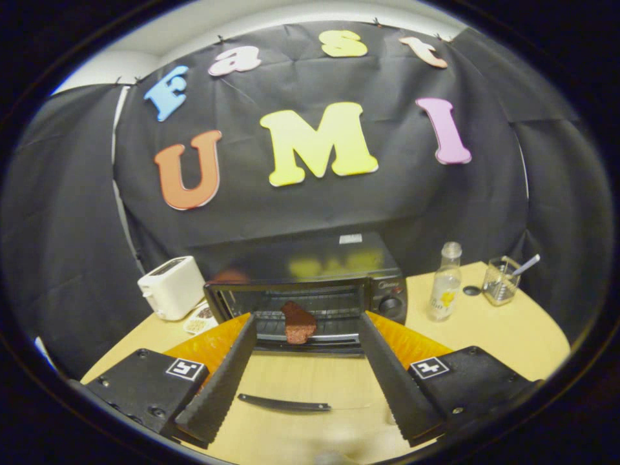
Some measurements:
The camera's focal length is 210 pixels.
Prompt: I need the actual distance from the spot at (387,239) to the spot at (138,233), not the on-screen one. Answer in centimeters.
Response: Somewhere around 106.4cm.

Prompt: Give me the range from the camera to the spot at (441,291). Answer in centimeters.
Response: Roughly 35.0cm.

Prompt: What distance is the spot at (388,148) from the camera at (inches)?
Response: Estimated at 23.5in.

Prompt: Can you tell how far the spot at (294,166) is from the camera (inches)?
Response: Maybe 25.7in.

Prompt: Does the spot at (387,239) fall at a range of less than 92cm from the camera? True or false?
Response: true

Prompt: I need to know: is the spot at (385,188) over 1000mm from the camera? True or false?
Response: false

